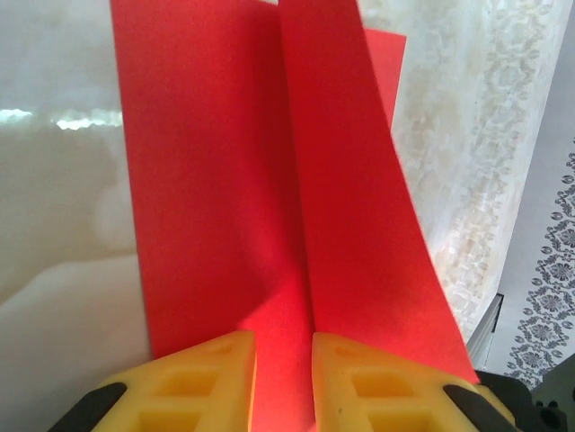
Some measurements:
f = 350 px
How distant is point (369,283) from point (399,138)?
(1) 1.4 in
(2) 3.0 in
2
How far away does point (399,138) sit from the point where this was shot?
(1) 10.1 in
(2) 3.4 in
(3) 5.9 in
3
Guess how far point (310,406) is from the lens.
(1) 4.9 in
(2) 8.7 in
1
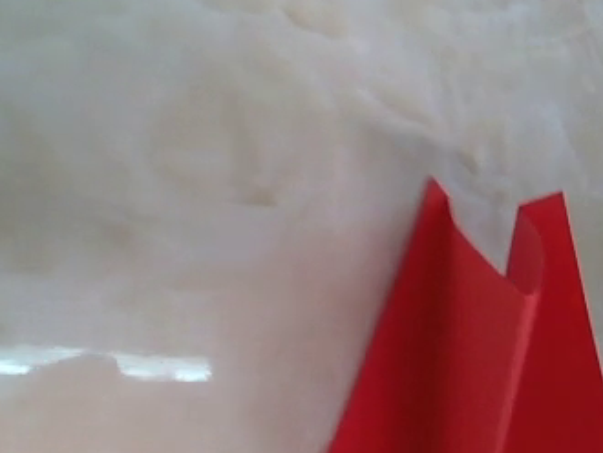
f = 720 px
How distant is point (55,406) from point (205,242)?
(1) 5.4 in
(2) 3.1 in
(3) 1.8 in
3
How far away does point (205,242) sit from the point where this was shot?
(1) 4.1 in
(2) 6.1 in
2
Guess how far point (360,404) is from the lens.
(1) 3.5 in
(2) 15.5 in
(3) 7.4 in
3
